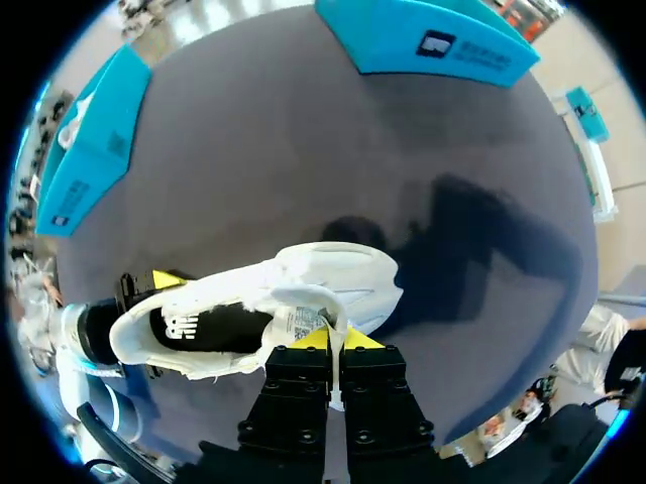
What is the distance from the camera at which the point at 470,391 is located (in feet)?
0.742

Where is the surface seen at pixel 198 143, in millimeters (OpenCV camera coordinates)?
(-188, -142, 217)

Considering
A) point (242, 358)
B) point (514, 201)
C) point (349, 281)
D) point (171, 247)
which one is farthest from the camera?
point (514, 201)

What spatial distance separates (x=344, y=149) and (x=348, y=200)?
0.062m

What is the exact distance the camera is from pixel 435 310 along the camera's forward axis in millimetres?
227

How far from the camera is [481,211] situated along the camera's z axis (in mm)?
233

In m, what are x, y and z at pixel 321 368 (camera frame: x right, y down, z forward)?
(-0.006, 0.048, 0.075)

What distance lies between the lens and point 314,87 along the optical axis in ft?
0.742

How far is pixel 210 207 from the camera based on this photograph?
0.217 metres

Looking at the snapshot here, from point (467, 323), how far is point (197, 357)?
0.328 m

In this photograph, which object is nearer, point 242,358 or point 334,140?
point 242,358

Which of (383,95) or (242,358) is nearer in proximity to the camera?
(242,358)

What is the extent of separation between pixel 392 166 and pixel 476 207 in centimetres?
12.7

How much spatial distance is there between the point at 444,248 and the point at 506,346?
21.1 centimetres

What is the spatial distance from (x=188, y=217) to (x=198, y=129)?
129 mm

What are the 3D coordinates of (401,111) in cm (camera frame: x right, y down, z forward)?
(8.5, -18.1, 23.1)

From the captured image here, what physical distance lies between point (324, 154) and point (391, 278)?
15.5 cm

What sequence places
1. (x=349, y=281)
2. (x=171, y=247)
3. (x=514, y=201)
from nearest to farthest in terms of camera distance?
(x=349, y=281) < (x=171, y=247) < (x=514, y=201)

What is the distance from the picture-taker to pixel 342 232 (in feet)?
0.734

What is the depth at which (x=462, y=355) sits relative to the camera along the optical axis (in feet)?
0.744

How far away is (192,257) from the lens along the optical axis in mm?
215

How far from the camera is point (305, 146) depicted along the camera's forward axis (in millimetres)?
224

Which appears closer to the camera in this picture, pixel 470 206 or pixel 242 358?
pixel 242 358
